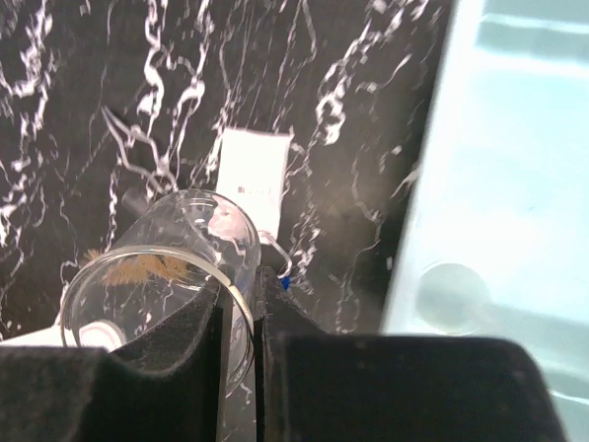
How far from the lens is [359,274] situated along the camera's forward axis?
1.213 feet

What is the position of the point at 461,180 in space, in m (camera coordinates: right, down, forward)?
(0.134, -0.033, 0.355)

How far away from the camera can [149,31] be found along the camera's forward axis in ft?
1.301

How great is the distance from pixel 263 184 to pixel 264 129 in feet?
0.164

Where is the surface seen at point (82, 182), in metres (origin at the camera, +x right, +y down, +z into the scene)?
(-0.208, -0.038, 0.405)

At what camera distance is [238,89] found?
0.385 meters

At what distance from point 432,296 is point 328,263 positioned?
89 millimetres

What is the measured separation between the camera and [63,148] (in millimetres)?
408

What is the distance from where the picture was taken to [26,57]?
0.414m

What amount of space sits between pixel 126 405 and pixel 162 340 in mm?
41

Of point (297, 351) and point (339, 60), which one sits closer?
point (297, 351)

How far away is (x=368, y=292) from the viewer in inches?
14.51

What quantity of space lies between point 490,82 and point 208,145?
0.241 m

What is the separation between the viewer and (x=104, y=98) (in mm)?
402

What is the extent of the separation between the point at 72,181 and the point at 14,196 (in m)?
0.069

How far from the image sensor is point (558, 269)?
0.346 m

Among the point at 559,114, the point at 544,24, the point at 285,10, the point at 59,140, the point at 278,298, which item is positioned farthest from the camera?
the point at 59,140

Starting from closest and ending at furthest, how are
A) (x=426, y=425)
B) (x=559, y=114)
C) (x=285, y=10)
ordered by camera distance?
(x=426, y=425)
(x=559, y=114)
(x=285, y=10)

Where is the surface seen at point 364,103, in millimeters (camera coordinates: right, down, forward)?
(59, -100, 370)

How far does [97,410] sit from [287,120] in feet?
1.184

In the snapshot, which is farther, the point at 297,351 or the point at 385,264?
the point at 385,264

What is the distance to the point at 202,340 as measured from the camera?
79 mm

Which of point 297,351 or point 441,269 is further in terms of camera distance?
point 441,269
